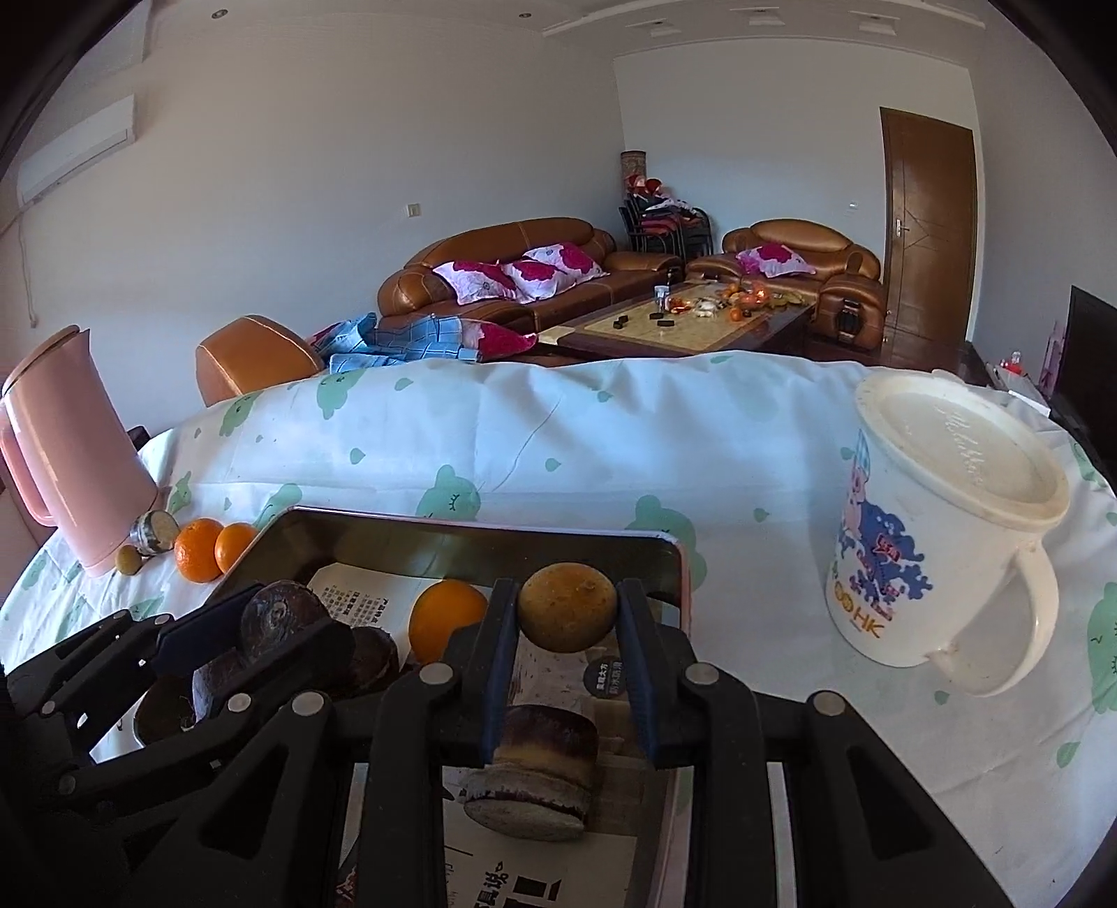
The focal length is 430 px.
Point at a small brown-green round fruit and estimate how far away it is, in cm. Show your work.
Location: (567, 603)
Edge pixels: (567, 563), (567, 652)
Size in the image = 652 − 563 = 89 px
True size ≈ 2.4 cm
Depth = focal length × true size ÷ size in the image = 430 × 2.4 ÷ 89 = 11.6 cm
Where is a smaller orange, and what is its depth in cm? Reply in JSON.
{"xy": [230, 543], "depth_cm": 20.7}
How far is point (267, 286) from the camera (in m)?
1.814
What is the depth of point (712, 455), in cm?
21.6
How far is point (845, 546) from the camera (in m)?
0.144
